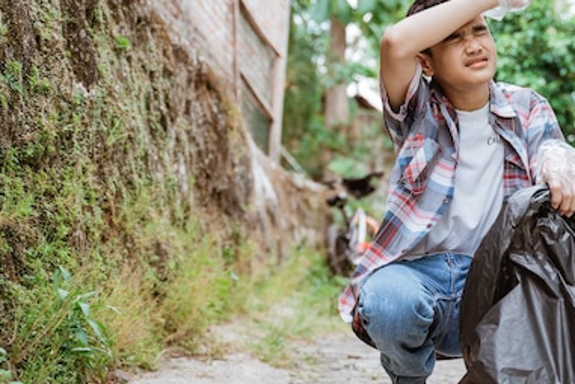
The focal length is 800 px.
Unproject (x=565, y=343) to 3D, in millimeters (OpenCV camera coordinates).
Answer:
(697, 381, 1956)

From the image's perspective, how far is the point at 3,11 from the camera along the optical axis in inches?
109

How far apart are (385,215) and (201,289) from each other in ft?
6.18

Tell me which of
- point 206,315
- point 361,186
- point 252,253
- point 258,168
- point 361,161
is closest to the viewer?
point 206,315

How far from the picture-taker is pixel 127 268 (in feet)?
11.8

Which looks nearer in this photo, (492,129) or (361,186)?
(492,129)

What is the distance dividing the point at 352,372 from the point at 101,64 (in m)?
2.03

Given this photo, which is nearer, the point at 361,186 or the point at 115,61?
the point at 115,61

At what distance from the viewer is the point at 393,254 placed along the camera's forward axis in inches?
97.5

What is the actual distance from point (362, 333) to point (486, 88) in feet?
2.92

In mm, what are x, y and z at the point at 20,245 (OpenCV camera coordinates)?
(-881, 177, 2701)

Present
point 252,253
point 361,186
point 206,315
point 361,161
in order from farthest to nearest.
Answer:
point 361,161, point 361,186, point 252,253, point 206,315

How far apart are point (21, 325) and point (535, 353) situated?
1.57m

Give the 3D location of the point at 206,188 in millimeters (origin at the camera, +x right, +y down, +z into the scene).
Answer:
(-536, -25, 5312)

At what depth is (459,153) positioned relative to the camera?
2567 millimetres

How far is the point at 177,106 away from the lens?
474cm

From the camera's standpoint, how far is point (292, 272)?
7.34m

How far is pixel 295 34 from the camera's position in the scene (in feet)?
45.2

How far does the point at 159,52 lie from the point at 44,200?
1.78 metres

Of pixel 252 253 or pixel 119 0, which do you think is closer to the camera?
pixel 119 0

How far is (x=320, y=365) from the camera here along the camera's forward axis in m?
4.46

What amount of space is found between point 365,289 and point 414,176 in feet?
1.25

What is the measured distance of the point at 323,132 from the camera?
1347 centimetres
